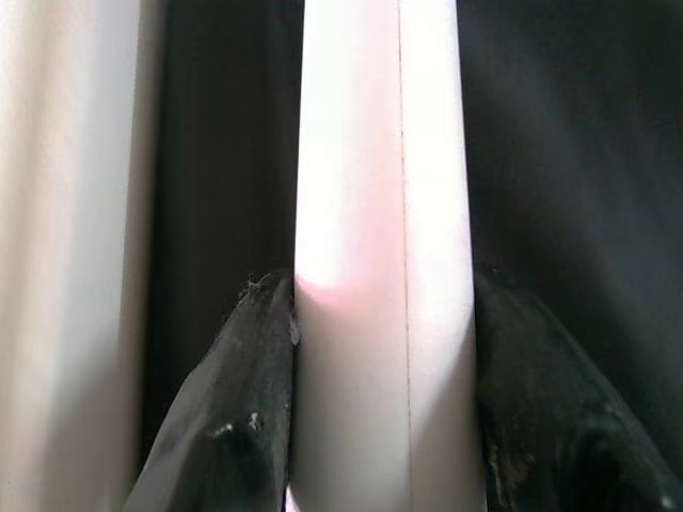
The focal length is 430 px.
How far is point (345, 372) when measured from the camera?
7.2cm

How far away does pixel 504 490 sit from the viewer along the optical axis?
0.210ft

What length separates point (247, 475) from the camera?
6.0 cm

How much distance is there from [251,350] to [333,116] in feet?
0.159

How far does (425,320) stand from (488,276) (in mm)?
17

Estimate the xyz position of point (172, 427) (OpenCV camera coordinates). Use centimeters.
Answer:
(-2.4, 2.5, 6.0)

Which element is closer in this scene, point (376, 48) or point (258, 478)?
point (258, 478)

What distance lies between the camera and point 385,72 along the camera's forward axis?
0.282ft

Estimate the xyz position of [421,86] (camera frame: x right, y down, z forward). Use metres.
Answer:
(0.016, -0.032, 0.086)

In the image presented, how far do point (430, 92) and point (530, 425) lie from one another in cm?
6.3

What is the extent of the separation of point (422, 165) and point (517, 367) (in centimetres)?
3.9

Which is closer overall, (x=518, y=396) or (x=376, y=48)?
(x=518, y=396)

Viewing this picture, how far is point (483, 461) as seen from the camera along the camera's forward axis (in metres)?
0.072

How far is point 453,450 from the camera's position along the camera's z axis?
7.0cm

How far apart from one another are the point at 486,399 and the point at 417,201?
3.5cm

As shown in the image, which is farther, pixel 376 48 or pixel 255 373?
pixel 376 48

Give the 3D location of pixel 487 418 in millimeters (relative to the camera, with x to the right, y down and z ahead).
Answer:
(23, 26, 68)

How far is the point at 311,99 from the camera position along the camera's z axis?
93 mm

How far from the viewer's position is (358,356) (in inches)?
2.84

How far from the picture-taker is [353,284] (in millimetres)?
76
